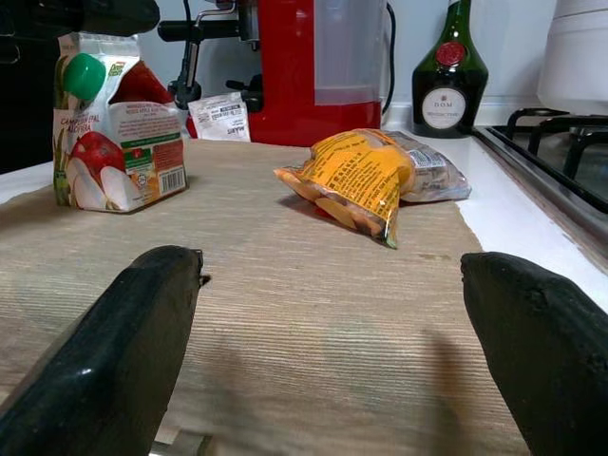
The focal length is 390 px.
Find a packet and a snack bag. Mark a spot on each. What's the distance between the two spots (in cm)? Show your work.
Packet: at (357, 175), depth ≈ 23.0 cm
Snack bag: at (117, 127), depth ≈ 24.0 cm
Gap across the image ≈ 15.1 cm
Depth gap = 24.0 - 23.0 = 1.0 cm
Total distance = √(gap across the image² + depth gap²) = √(15.1² + 1.0²) = 15.1 cm
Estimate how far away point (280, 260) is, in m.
0.193
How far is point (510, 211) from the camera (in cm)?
26.1
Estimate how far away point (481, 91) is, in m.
0.522
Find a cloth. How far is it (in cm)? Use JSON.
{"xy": [334, 344], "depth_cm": 14.0}
